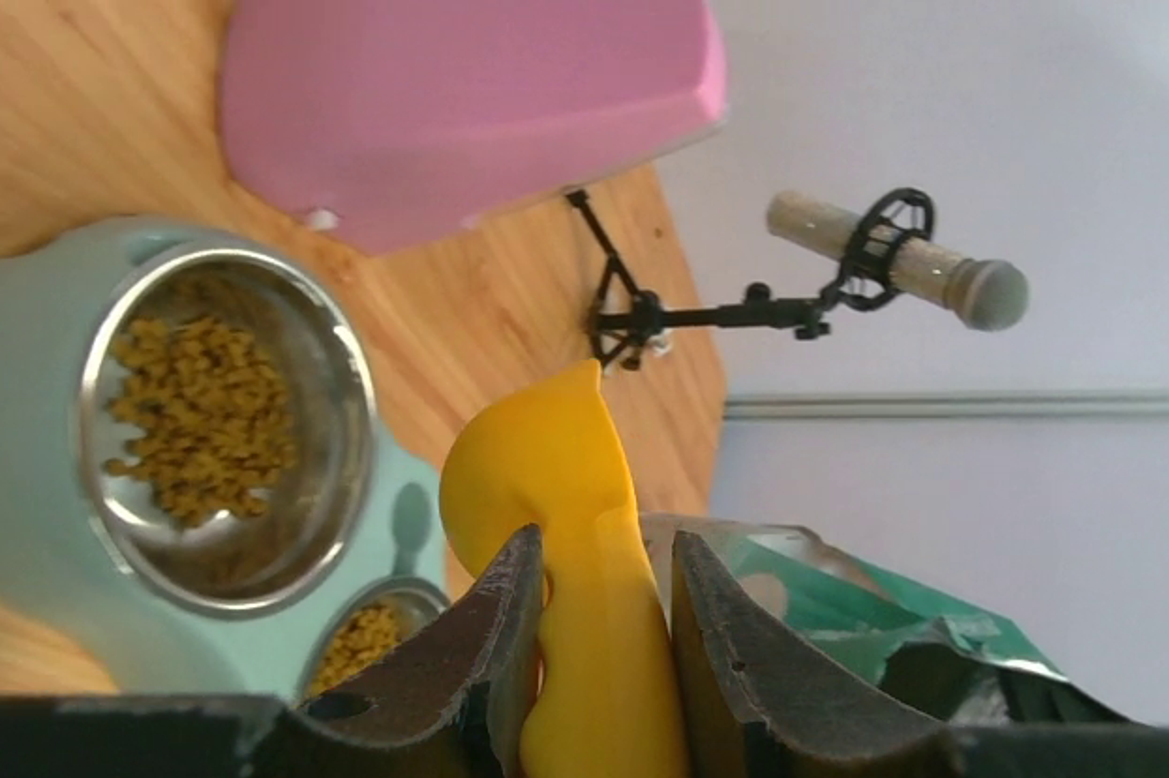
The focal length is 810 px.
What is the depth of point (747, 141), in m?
0.81
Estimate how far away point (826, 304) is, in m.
0.61
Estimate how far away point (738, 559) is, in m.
0.57
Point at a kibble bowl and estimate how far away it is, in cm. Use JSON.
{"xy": [203, 608], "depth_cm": 26.7}
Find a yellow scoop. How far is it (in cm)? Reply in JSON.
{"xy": [535, 467], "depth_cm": 18.7}
